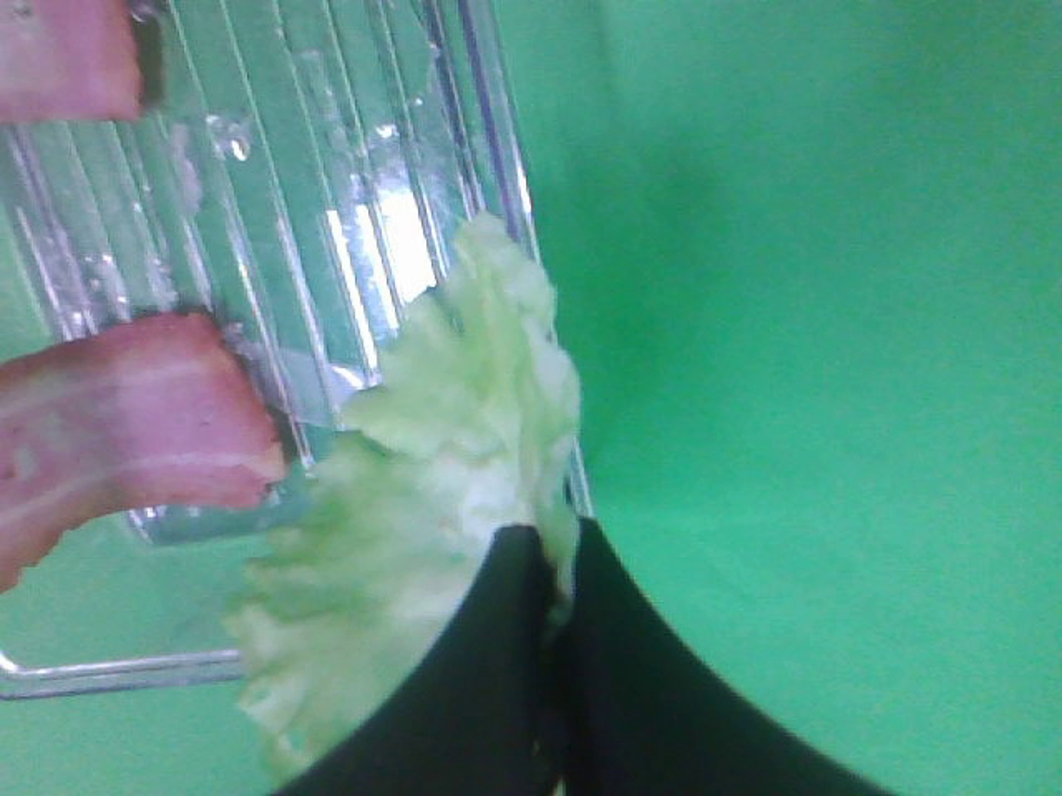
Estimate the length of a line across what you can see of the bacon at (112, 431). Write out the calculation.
Actual size ≈ 4.3 cm
Endpoints: (82, 340), (137, 507)
Apparent size = √((137 − 82)² + (507 − 340)²) = 176 px
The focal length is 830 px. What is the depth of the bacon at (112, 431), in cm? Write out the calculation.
Depth = focal length × actual size / apparent size = 830 × 4.3 / 176 = 20.3 cm
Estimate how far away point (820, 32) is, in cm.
16.3
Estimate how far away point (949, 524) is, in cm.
19.0
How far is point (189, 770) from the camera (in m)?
0.240
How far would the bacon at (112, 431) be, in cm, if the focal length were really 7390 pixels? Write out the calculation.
Depth = focal length × actual size / apparent size = 7390 × 4.3 / 176 = 180.6 cm
